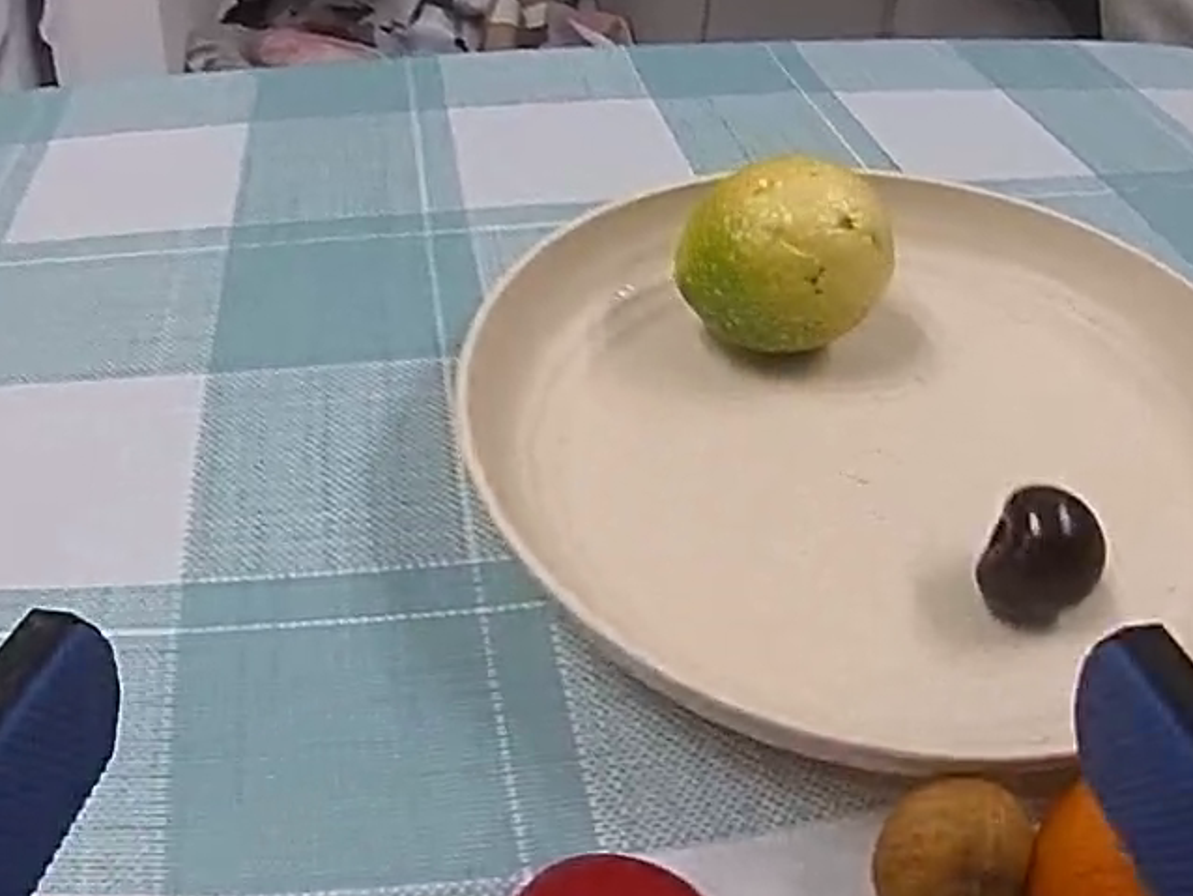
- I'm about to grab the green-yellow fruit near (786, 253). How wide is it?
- About 2.1 in
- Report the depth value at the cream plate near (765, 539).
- About 9.2 in
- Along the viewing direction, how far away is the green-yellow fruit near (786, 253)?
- About 10.5 in
